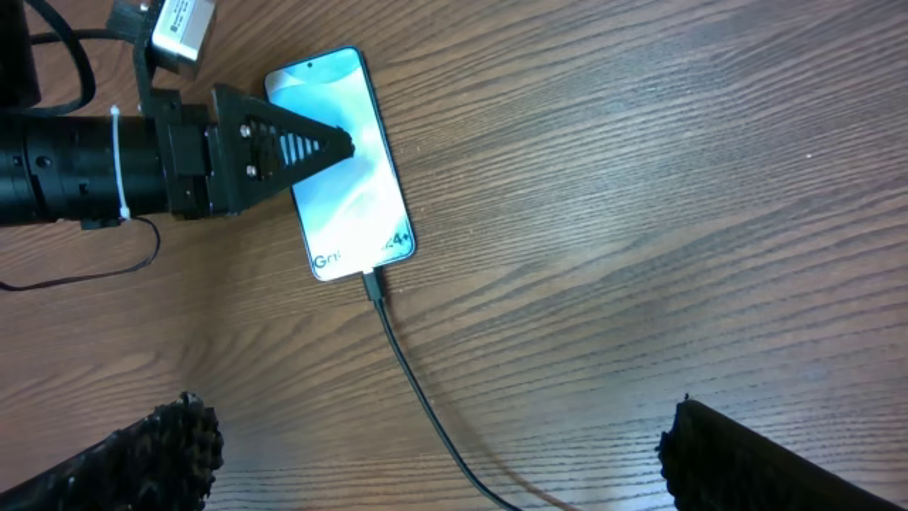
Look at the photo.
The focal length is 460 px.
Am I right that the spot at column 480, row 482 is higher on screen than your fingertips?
no

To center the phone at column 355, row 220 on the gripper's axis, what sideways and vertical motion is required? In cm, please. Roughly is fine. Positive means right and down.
-7, 5

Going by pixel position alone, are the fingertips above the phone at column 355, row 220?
no

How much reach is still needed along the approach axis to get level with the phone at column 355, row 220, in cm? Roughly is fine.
25

